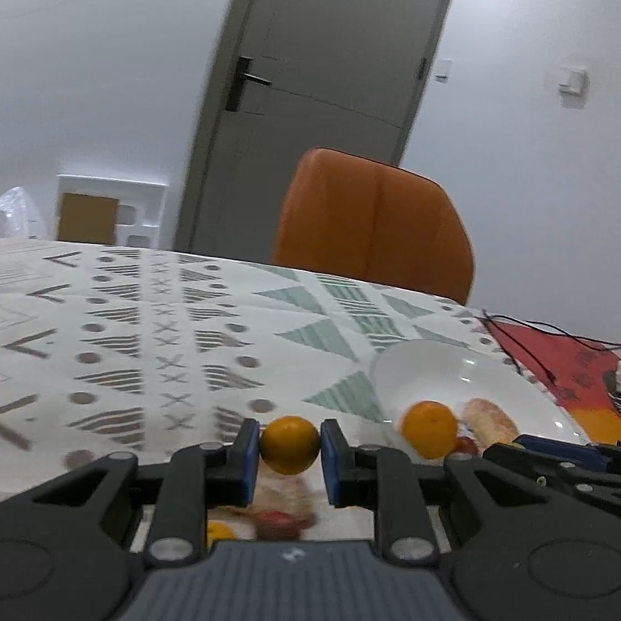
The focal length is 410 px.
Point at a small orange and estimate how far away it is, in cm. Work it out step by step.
Pixel: (290, 444)
Edge pixels: (290, 416), (290, 475)
Apparent size = 475 - 416 = 59 px
Real size ≈ 2.1 cm
Depth = focal length · real size / apparent size = 410 · 2.1 / 59 = 14.6 cm
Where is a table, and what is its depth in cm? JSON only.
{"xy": [20, 316], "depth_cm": 29.2}
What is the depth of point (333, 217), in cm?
73.7
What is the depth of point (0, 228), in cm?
119.4
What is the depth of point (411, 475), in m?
0.09
